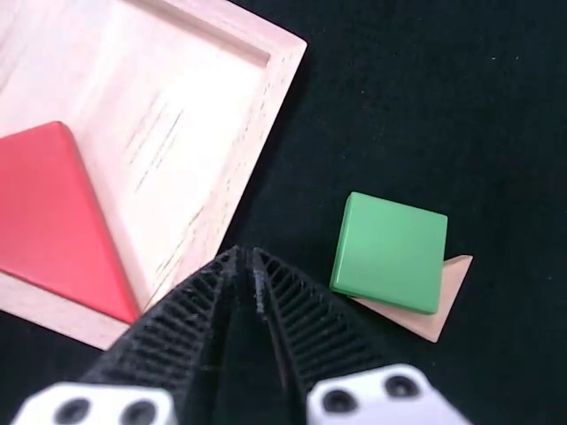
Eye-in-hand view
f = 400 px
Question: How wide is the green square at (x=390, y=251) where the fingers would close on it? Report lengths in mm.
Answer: 36 mm

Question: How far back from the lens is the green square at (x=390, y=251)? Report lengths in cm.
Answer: 13.5 cm

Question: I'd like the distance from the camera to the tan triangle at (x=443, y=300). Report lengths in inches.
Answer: 5.6 in

